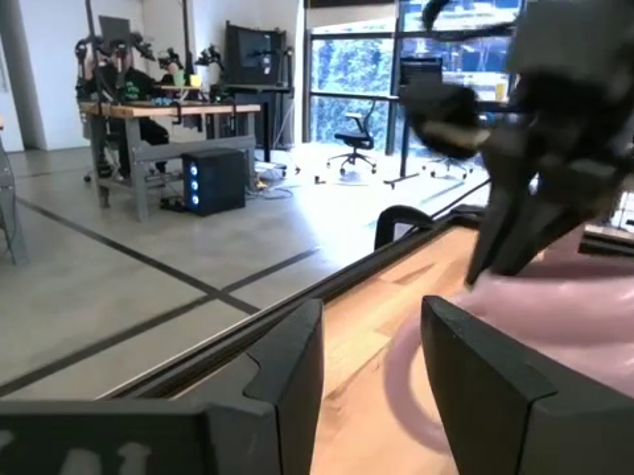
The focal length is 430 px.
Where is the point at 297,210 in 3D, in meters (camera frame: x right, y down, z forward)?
(-0.152, -0.220, 3.496)

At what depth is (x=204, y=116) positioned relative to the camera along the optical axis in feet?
11.344

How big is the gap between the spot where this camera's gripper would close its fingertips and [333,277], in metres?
0.430

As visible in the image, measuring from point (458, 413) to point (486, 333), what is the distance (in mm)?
16

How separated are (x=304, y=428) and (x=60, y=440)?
4.9cm

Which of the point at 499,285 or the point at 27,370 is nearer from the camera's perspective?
the point at 499,285

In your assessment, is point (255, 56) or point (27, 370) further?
point (255, 56)

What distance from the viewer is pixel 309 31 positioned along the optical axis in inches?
204.34

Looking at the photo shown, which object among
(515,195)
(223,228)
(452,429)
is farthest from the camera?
(223,228)

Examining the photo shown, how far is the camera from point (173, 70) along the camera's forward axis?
10.601ft

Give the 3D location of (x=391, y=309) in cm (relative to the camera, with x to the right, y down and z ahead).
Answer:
(8.7, 8.4, 49.7)

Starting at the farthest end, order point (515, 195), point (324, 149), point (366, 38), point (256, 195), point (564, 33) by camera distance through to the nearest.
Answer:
point (324, 149) > point (366, 38) > point (256, 195) > point (515, 195) > point (564, 33)

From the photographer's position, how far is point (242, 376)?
0.216ft

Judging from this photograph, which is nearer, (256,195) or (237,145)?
(237,145)

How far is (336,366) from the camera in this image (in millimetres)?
394

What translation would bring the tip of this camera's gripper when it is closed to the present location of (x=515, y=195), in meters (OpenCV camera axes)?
(0.094, -0.043, 0.119)

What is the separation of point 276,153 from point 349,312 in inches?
194.10

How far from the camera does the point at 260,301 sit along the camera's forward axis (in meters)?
2.112

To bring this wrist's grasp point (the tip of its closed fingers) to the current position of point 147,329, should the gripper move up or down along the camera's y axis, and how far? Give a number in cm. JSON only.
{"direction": "down", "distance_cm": 38.1}

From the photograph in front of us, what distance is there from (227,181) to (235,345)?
9.897 ft

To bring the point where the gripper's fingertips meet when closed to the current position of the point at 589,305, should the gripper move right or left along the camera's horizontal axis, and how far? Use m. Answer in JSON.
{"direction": "right", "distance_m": 0.099}

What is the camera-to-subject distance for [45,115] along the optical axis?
187.84 inches

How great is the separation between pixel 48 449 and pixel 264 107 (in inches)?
151.10

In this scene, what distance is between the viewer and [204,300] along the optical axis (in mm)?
2130

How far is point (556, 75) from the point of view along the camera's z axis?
0.612ft

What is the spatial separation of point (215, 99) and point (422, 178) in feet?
7.515

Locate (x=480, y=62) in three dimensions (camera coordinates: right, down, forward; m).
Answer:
(1.446, -1.550, 3.740)
